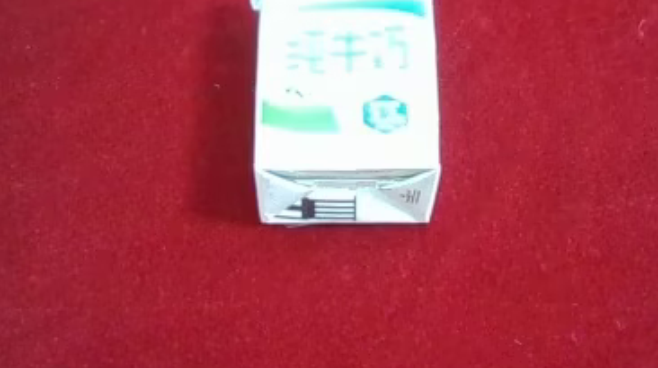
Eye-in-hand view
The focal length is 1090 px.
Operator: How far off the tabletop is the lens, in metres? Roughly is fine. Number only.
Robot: 0.36
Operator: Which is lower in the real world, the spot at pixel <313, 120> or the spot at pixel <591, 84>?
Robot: spot at pixel <591, 84>
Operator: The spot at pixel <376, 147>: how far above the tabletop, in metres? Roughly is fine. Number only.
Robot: 0.04
